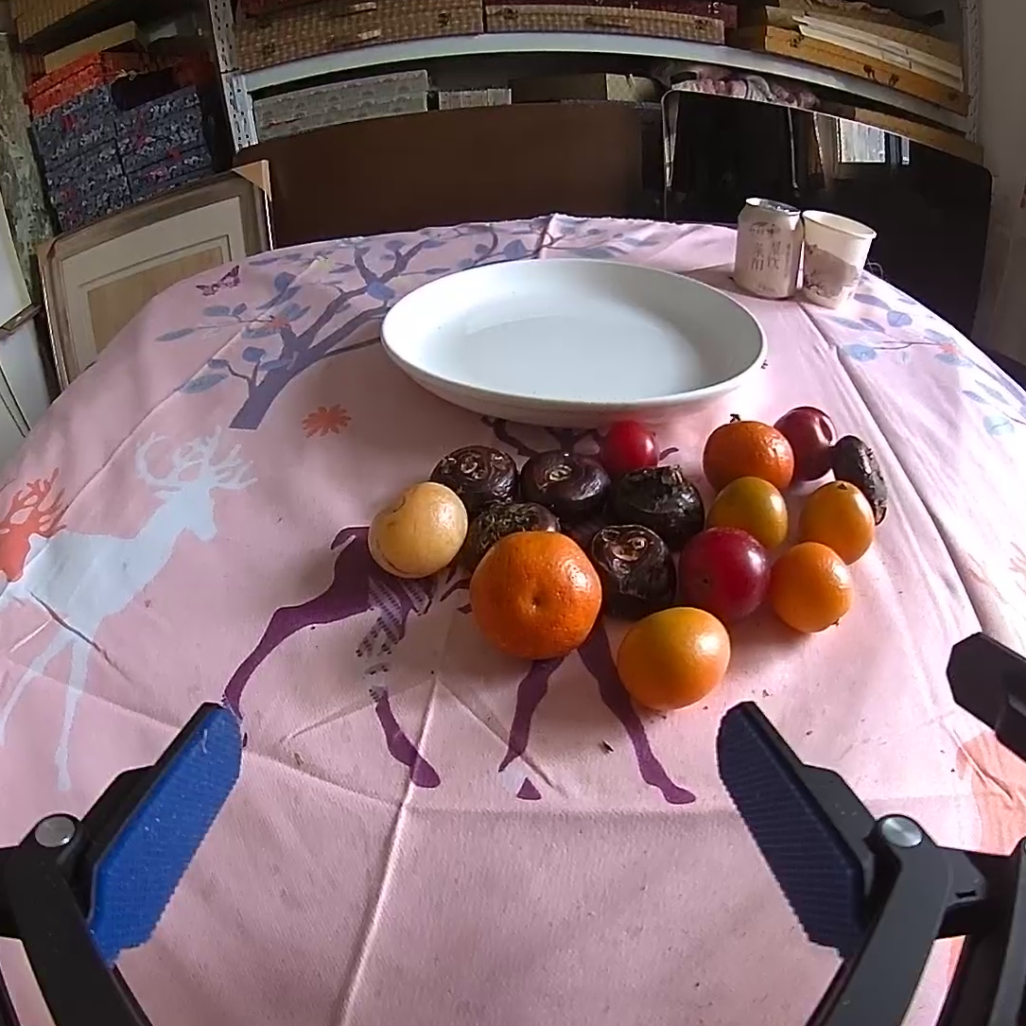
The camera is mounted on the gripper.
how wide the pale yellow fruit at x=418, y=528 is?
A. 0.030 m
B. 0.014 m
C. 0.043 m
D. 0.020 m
C. 0.043 m
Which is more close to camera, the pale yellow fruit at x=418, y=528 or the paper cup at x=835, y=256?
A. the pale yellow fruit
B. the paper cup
A. the pale yellow fruit
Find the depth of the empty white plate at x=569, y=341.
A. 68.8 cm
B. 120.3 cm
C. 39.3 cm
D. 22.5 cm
C. 39.3 cm
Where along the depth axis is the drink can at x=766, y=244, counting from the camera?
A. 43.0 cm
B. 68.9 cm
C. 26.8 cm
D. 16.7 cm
A. 43.0 cm
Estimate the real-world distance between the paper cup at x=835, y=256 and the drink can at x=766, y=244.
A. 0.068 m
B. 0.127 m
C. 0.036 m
A. 0.068 m
